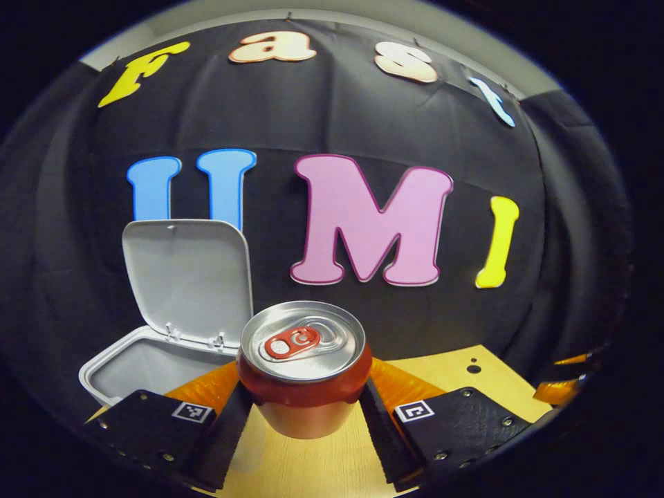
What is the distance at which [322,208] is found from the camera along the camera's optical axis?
44.7cm

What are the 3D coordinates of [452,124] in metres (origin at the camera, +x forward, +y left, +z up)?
(0.420, -0.319, 0.356)

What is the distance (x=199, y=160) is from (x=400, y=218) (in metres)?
0.466

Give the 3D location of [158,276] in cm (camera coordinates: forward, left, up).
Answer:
(23.0, 23.4, -4.1)

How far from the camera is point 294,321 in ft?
0.328

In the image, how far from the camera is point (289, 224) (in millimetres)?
453

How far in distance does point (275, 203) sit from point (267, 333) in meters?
0.386

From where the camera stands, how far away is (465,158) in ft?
1.471

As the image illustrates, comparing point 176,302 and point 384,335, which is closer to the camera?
point 176,302

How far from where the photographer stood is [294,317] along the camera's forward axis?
0.102 metres

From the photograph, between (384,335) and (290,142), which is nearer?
(290,142)

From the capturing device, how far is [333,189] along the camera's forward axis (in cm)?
43.8

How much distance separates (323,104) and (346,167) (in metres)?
0.184

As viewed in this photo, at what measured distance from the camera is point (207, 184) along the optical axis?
40.1 centimetres

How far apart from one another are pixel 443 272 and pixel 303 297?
0.363 m

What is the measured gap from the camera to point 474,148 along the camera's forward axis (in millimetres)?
444

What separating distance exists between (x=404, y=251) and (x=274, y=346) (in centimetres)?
44.8

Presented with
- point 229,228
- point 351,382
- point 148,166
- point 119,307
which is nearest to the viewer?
point 351,382

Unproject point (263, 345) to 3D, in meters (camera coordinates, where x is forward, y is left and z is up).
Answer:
(0.086, 0.029, -0.049)

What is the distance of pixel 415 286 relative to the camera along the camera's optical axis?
1.721 feet

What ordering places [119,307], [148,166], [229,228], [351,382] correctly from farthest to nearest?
[119,307] → [148,166] → [229,228] → [351,382]

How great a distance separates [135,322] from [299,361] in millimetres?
743

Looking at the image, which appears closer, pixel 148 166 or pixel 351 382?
pixel 351 382
